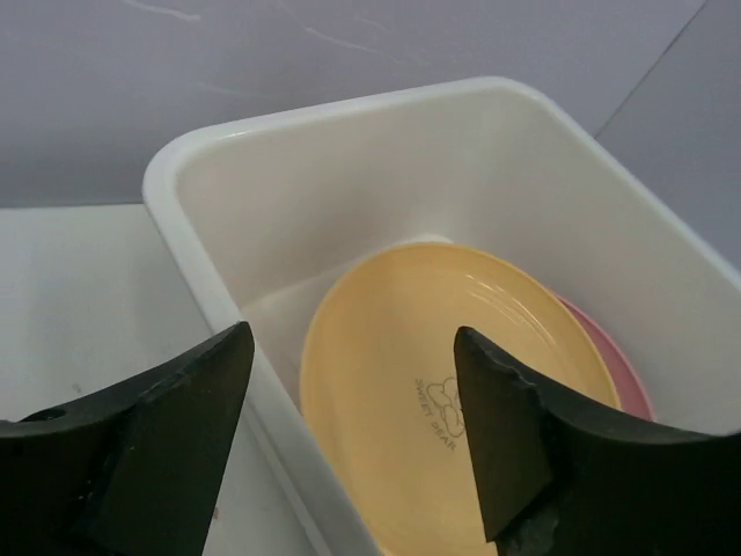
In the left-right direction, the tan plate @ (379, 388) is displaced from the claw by 0.01 m to the right.
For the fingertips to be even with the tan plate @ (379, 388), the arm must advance 0.04 m.
